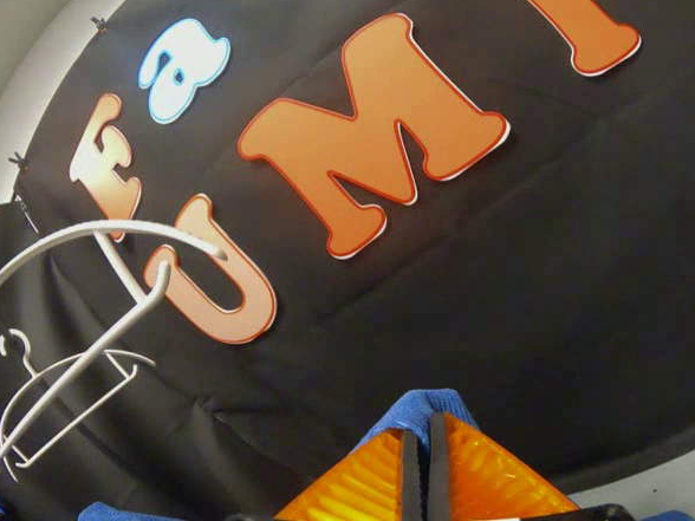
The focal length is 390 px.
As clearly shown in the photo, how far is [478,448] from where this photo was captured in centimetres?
11.2

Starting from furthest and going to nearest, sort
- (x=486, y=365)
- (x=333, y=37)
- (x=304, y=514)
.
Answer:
(x=486, y=365), (x=333, y=37), (x=304, y=514)

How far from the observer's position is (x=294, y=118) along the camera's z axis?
0.63 meters

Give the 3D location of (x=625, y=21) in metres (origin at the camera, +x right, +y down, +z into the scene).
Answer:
(0.450, -0.476, 0.394)

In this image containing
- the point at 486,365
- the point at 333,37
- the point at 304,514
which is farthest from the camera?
the point at 486,365

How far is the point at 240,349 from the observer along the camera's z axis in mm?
838

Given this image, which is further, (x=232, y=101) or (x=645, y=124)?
(x=232, y=101)

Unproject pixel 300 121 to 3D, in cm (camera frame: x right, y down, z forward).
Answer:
(-9.0, -27.5, 62.8)

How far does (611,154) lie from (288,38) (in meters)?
0.62

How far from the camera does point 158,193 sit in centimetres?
76.1

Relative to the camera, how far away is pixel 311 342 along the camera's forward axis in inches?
30.39

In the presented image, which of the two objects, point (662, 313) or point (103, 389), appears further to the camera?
point (103, 389)

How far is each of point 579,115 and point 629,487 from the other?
1.25 m

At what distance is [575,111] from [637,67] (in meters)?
0.17

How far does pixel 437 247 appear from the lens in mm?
644

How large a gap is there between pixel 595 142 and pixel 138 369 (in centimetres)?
126.1

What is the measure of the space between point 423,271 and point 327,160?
0.28 m

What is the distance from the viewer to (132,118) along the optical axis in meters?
0.74

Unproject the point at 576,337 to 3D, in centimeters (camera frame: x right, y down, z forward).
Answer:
(43.1, 17.2, 62.0)

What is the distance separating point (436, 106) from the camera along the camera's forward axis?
0.56 meters

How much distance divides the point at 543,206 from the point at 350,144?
1.133ft

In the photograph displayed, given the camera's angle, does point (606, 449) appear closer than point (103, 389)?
Yes

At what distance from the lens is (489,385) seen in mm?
707
